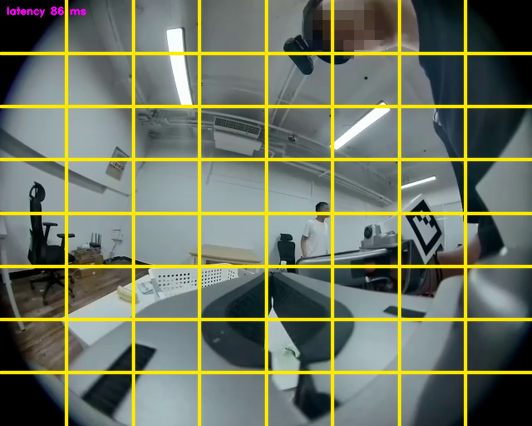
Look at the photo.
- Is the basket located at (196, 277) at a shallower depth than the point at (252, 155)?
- yes
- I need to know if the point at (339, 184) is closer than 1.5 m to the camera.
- no
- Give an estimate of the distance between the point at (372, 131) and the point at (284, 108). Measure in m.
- Measured in 3D, the distance from the point at (372, 131) to the point at (284, 108) is 2.12 m.
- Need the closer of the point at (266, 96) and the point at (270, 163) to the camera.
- Depth-wise, of the point at (266, 96) and the point at (270, 163), the nearer is the point at (266, 96).
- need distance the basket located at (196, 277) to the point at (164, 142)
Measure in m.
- The estimated distance from the point at (164, 142) to the basket located at (196, 277) is 3.52 m.
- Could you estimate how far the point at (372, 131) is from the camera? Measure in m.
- The point at (372, 131) has a depth from the camera of 2.10 m.
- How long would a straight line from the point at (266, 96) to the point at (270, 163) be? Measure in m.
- Going straight from the point at (266, 96) to the point at (270, 163) covers 1.51 m.
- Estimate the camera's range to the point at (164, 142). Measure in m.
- Measured from the camera, the point at (164, 142) is 2.32 m away.
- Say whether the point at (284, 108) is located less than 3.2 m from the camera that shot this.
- yes
